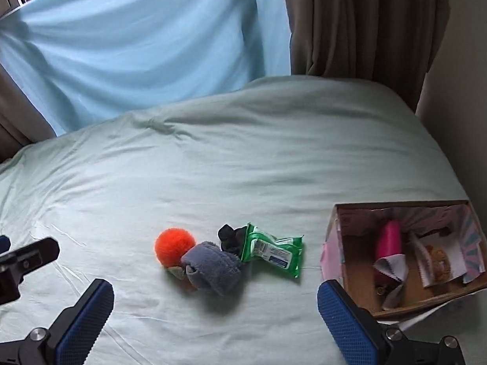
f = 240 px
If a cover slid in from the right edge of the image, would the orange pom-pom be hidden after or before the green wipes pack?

after

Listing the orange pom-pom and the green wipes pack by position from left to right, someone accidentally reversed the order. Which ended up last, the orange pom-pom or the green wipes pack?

the orange pom-pom

